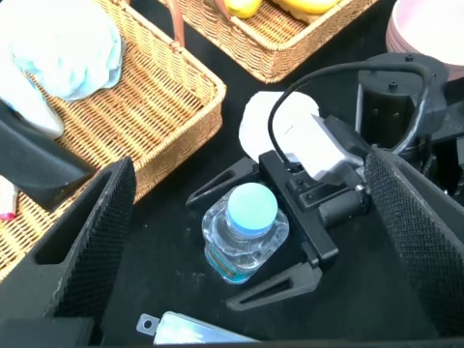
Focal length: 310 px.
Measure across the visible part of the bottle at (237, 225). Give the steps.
True size ~ 5.5 cm
Endpoints: (217, 203), (268, 258)
Size in the image = sqrt((268 - 217)**2 + (258 - 203)**2) = 75 px
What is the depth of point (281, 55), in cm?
41.0
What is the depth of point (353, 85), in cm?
45.4
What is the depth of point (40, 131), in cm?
31.5
